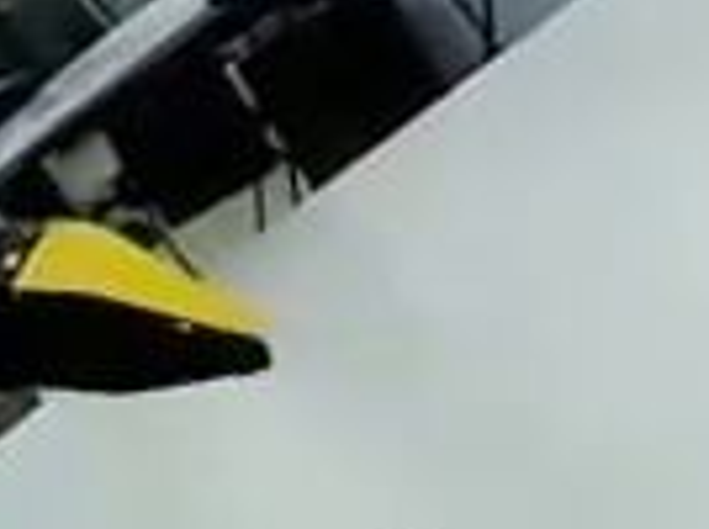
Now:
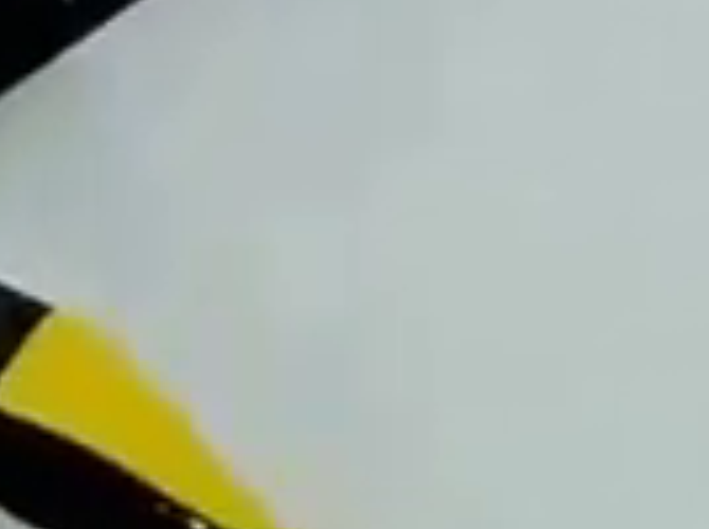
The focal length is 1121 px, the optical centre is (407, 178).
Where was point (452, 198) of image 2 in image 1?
out of view
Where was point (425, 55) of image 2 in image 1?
out of view
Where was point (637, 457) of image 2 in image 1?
out of view
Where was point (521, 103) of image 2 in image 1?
out of view
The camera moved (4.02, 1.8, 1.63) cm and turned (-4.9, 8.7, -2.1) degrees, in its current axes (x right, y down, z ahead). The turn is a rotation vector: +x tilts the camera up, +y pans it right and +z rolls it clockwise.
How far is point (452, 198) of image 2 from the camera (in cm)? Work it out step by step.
Same point in image 1: out of view, so can't triangulate
Depth by eye: about 25.6 cm
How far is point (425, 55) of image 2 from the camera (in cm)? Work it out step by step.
Same point in image 1: out of view, so can't triangulate
Depth by eye: about 34.2 cm
